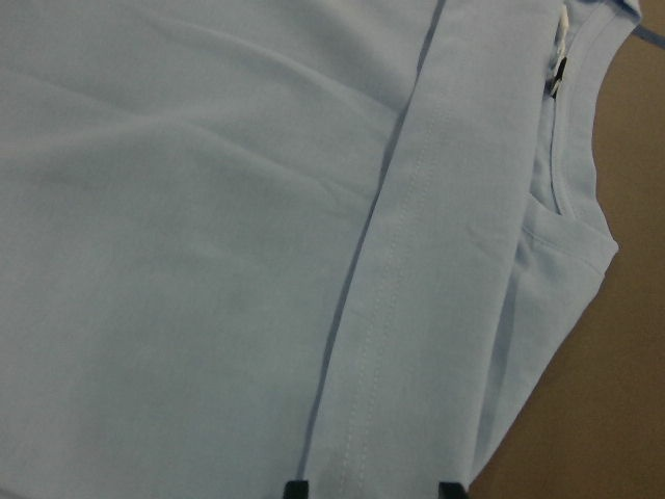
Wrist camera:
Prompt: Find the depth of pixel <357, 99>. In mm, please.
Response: Around 230 mm

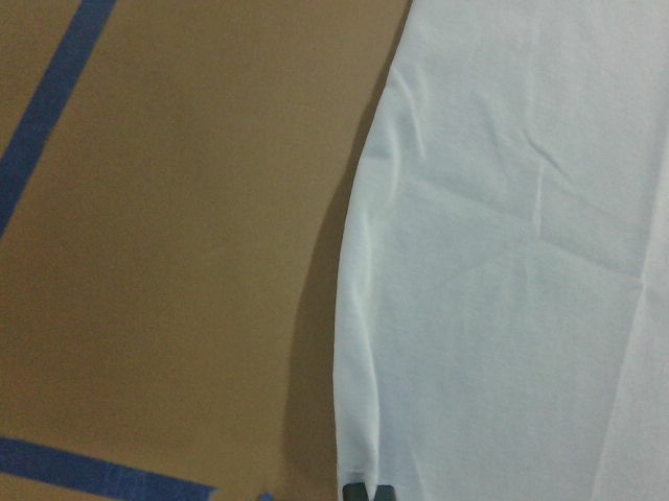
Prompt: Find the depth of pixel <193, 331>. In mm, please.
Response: Around 167 mm

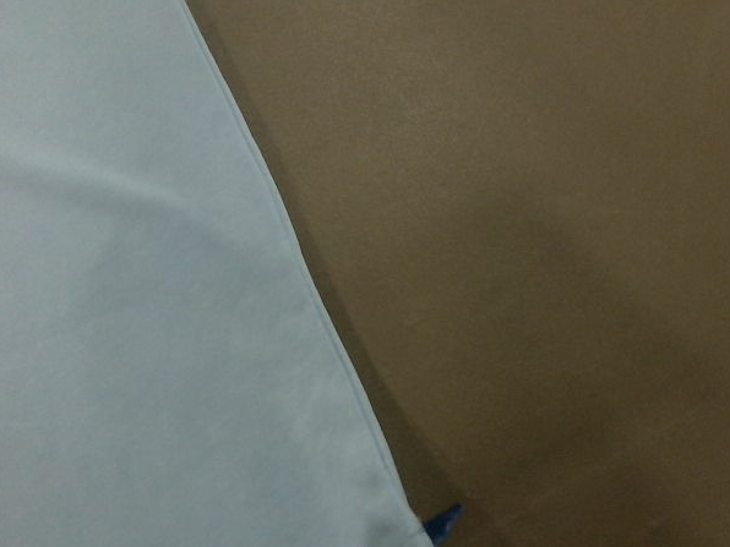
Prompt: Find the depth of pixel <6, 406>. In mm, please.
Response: Around 207 mm

